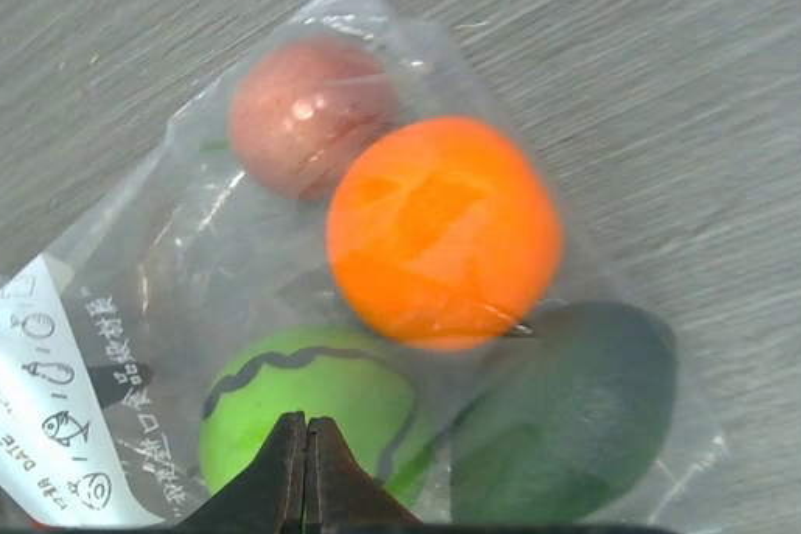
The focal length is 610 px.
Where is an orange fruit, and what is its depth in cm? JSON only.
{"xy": [444, 231], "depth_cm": 18.7}
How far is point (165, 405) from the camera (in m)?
0.21
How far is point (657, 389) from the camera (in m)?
0.18
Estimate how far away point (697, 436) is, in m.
0.22
